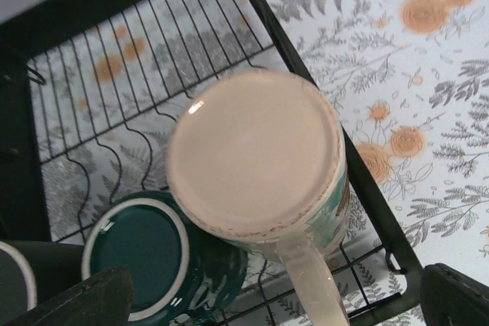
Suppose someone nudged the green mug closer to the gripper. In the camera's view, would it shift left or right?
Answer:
right
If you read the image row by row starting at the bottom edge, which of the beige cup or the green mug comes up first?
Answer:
the green mug
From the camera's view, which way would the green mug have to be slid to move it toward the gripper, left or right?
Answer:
right
